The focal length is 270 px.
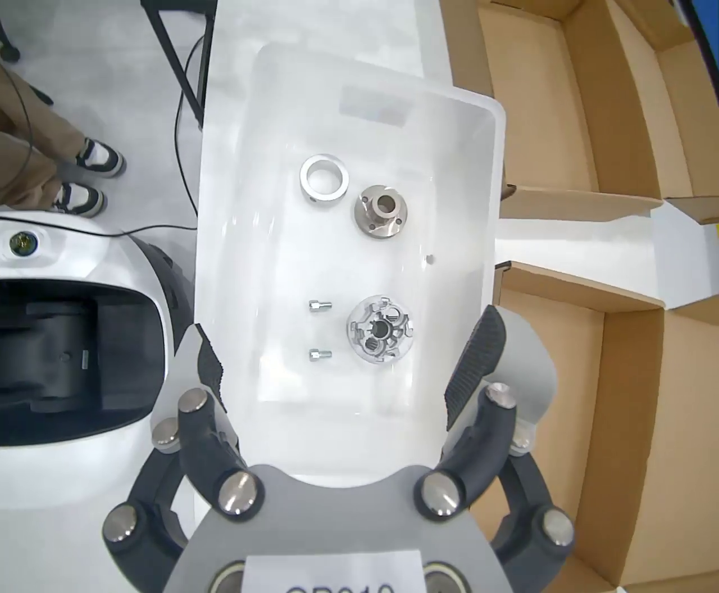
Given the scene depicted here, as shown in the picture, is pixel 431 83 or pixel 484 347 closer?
pixel 484 347

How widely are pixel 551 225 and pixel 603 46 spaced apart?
0.255 meters

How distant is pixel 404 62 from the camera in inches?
12.44

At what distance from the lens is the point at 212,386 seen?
92mm

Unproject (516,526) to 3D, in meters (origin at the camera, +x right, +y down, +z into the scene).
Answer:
(0.042, 0.060, 0.064)

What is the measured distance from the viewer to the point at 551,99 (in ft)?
1.134

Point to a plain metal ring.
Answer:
(323, 177)

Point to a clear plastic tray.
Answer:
[487,168]

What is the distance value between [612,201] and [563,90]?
205 mm

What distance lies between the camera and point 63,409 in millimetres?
533

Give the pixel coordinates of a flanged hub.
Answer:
[381,211]

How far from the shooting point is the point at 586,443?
1.005 feet

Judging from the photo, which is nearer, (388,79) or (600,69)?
(388,79)

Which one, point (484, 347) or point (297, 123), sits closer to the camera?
point (484, 347)

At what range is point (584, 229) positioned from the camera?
339mm

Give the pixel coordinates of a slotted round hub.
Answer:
(381, 336)

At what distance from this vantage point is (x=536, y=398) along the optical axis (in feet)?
0.254

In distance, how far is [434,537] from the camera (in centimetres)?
5.0

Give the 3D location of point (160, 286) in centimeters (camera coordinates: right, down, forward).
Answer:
(-39.3, -1.1, 55.3)

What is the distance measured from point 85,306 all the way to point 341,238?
65.3 cm

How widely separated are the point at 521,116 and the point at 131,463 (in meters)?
0.958
